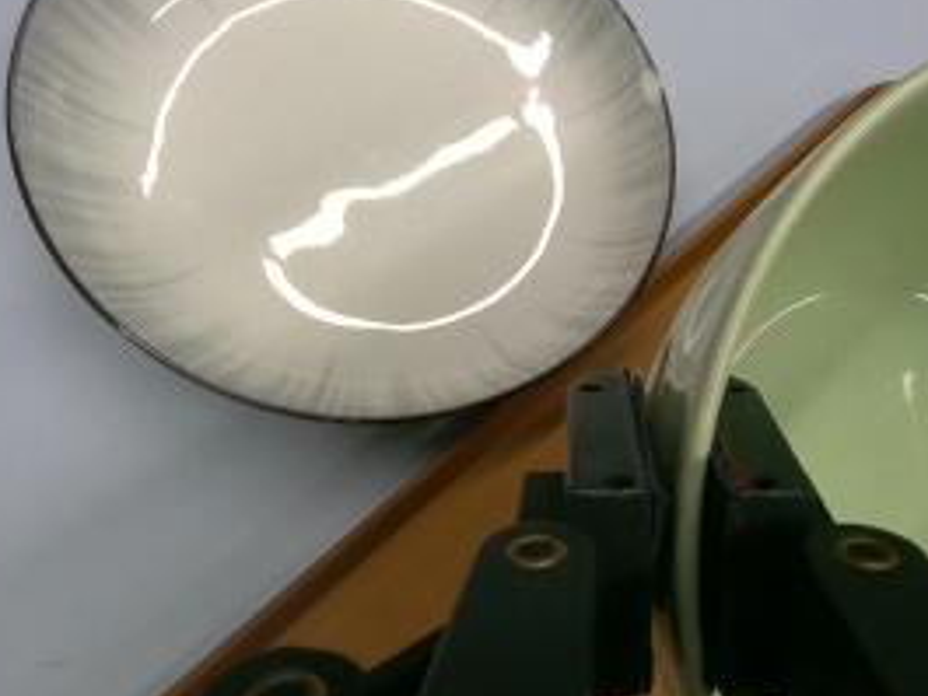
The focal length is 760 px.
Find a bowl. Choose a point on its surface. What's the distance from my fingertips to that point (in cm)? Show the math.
Where the fingertips would meet: pixel (646, 446), depth ≈ 11.4 cm
Bowl: pixel (348, 162), depth ≈ 29.4 cm
Forward = object depth − fingertip depth = 29.4 − 11.4 = 18.0 cm
Right of the fingertips ≈ -10.0 cm
Down from the fingertips ≈ -9.8 cm
Distance = √(forward² + right² + down²) = √(18.0² + (-10.0)² + (-9.8)²) = 22.8 cm
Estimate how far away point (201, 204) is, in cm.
26.6
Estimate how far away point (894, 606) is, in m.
0.067
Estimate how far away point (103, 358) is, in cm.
24.4
